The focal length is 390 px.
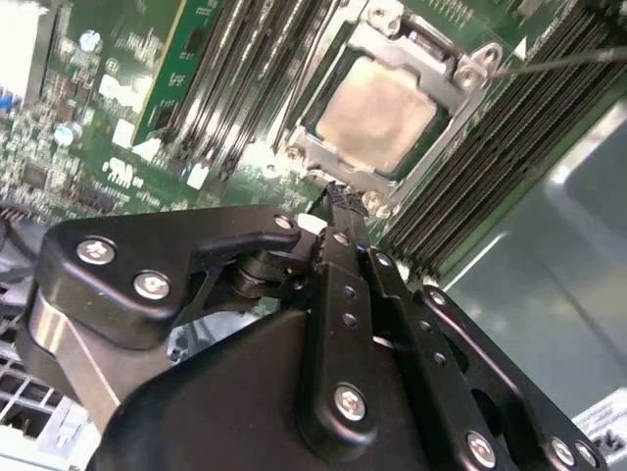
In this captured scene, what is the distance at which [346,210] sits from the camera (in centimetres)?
15.2

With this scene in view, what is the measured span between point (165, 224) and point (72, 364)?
0.03 metres

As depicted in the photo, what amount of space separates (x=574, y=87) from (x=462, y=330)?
0.13m

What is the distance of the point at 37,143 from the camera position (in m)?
0.19

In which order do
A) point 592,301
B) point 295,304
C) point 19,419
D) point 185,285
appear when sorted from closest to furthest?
point 185,285
point 295,304
point 592,301
point 19,419

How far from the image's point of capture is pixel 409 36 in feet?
0.51

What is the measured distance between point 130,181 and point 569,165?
0.715 feet

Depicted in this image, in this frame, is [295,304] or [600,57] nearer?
[295,304]

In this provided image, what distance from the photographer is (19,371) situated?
211mm

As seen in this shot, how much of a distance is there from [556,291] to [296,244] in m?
0.12

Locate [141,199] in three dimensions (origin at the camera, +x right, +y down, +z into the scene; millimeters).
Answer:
(-89, -18, 204)

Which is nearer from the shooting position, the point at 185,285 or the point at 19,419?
the point at 185,285

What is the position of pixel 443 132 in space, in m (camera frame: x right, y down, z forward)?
(0.061, -0.047, 0.179)

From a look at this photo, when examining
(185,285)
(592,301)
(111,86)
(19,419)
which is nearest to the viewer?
(185,285)

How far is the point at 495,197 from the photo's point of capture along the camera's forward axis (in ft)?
0.65

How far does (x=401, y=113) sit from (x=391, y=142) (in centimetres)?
1.4

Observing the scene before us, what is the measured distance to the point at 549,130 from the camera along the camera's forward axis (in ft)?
0.59

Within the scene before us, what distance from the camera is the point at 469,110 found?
17.5 cm

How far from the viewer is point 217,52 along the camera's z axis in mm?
162

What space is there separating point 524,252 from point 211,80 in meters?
0.17

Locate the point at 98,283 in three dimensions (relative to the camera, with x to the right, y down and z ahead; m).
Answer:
(-0.035, 0.008, 0.063)

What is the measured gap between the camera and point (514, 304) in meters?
0.18
